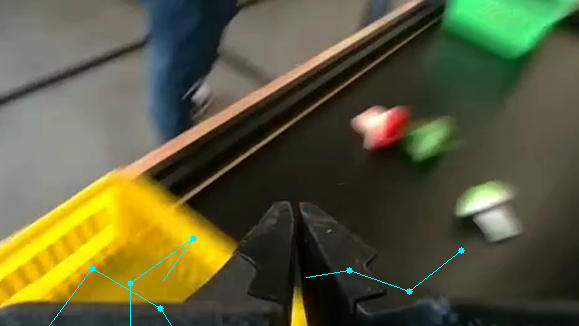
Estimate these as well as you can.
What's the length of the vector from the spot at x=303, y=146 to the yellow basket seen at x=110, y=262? 6.1 inches
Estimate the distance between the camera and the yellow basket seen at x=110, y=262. Somewhere near 8.1 inches.
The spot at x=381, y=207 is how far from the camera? Estimated at 10.8 inches.
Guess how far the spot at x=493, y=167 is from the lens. About 12.7 inches from the camera.
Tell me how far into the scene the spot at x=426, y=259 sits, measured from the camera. It's 9.9 inches away.
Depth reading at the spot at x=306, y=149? It's about 11.8 inches away.
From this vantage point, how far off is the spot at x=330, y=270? It's roughly 2.8 inches from the lens.
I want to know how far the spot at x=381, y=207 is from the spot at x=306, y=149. It's about 2.7 inches.
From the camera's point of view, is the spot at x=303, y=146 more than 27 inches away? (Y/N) N
